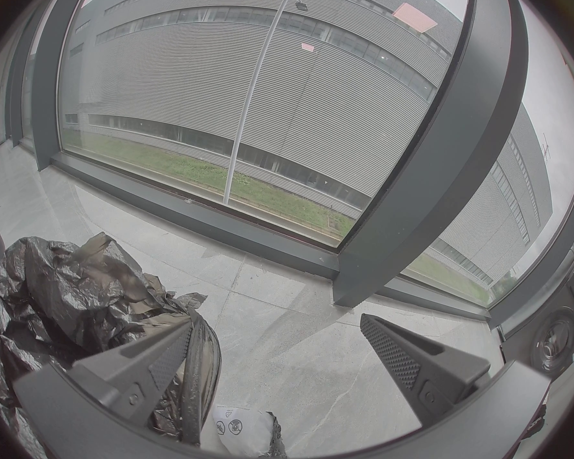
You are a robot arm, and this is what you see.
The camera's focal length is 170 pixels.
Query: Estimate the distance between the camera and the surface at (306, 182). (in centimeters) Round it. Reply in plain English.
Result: The scene depth at the surface at (306, 182) is 41cm.
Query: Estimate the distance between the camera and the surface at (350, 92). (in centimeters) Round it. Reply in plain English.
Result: The scene depth at the surface at (350, 92) is 28cm.
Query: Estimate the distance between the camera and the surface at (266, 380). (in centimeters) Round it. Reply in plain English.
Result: The scene depth at the surface at (266, 380) is 23cm.
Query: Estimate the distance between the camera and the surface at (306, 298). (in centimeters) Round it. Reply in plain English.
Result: The scene depth at the surface at (306, 298) is 39cm.
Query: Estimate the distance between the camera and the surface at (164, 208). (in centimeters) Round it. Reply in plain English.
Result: The scene depth at the surface at (164, 208) is 38cm.
